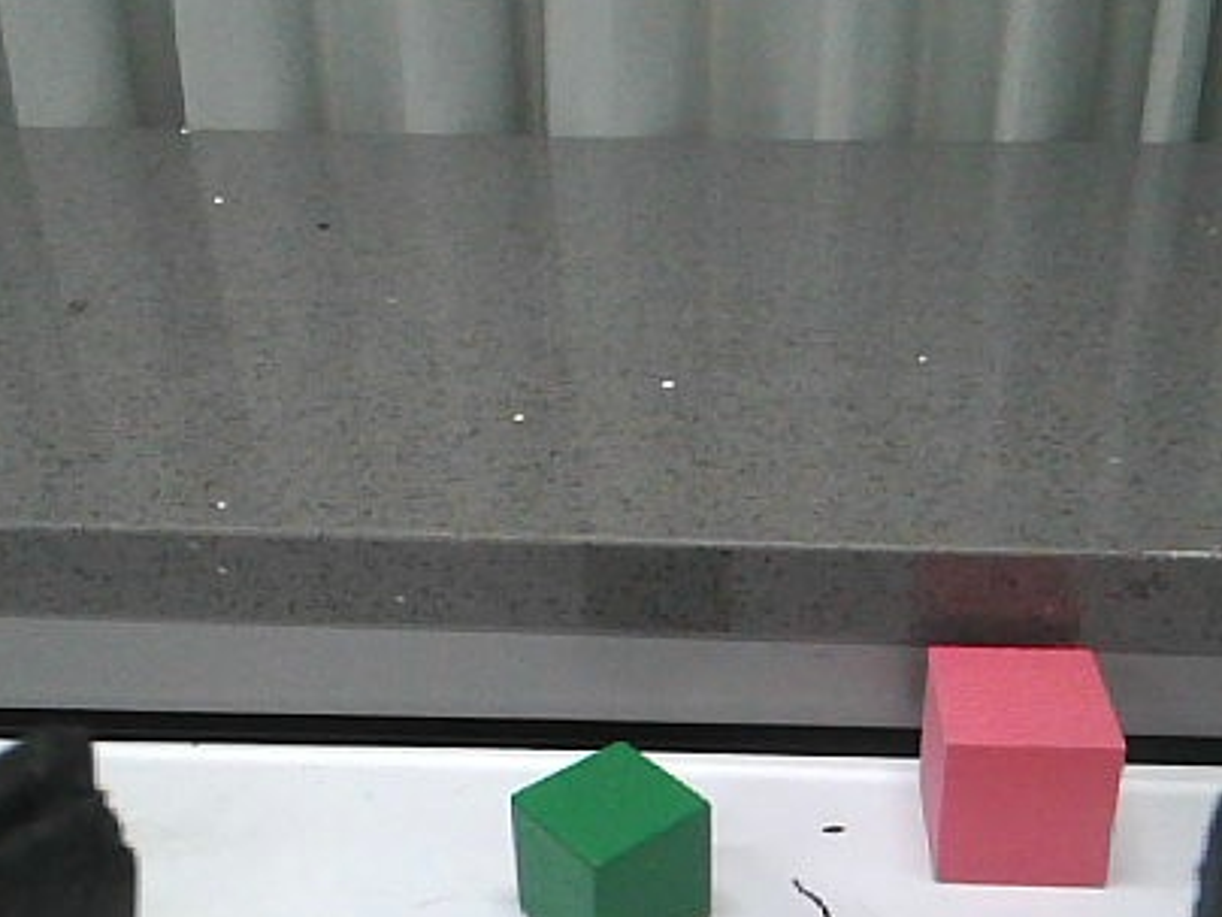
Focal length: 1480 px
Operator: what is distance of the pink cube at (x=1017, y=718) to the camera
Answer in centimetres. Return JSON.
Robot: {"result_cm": 50.3}
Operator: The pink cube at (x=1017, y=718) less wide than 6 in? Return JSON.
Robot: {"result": true}
